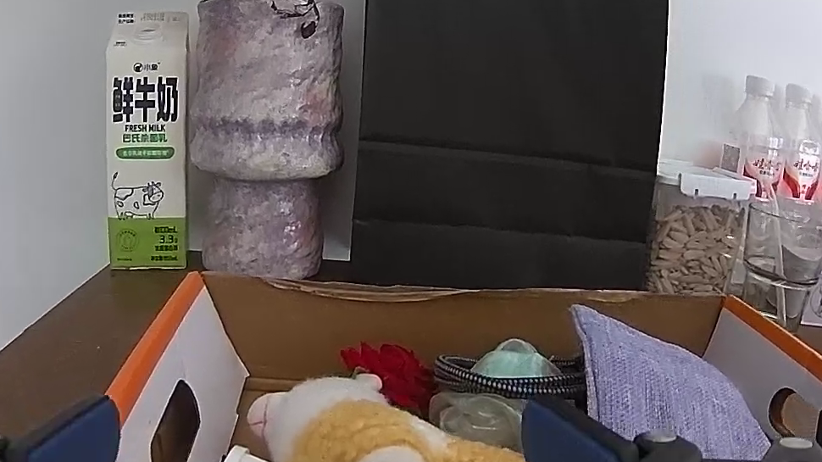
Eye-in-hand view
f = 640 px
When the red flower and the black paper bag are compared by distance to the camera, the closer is the red flower.
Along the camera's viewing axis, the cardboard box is 35 cm out.
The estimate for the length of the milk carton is 24 cm.
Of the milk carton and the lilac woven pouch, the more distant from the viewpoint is the milk carton.
